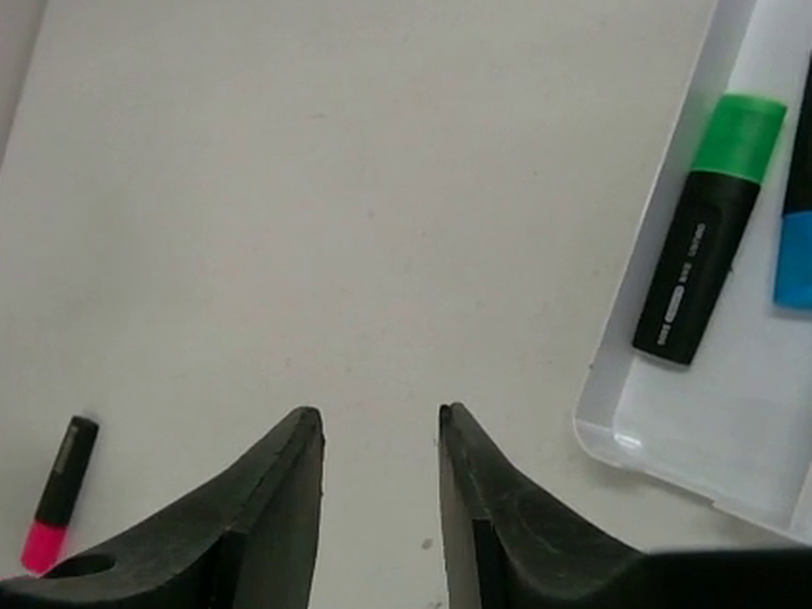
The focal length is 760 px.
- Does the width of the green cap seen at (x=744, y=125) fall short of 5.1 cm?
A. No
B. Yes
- B
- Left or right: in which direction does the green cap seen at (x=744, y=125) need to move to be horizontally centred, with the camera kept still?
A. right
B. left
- B
